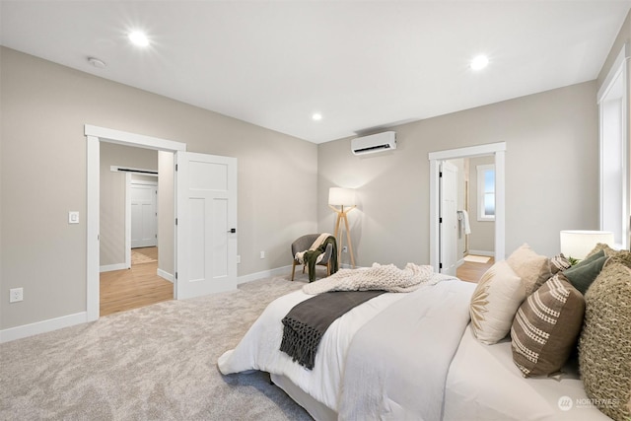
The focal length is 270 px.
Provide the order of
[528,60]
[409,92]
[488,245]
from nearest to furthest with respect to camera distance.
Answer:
[528,60] < [409,92] < [488,245]

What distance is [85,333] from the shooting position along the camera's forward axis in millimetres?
2545

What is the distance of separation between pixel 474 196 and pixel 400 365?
7.02 m

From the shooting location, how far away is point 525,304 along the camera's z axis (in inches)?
45.6

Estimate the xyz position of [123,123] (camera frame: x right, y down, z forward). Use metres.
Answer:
(-2.19, -0.99, 3.08)

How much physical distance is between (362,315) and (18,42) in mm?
3578

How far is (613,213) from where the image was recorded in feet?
8.68

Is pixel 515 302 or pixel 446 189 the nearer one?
pixel 515 302

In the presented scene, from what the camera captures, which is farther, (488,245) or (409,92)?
(488,245)

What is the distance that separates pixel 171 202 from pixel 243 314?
229 cm

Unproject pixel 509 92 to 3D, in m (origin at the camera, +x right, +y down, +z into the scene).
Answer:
(2.31, -1.41, 3.21)

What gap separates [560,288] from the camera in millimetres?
1008

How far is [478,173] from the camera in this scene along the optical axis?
22.7 feet

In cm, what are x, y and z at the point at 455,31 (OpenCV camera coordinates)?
(111, -142, 213)

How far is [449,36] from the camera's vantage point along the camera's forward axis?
220cm

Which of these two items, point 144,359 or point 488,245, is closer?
point 144,359

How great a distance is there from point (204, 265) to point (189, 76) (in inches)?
91.9

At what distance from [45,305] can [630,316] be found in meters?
4.00

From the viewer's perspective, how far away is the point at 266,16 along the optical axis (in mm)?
1983

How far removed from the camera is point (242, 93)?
129 inches

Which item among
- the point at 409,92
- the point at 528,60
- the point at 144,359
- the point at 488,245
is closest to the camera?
the point at 144,359

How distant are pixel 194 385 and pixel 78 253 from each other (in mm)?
2037

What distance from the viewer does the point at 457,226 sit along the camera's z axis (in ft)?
17.6
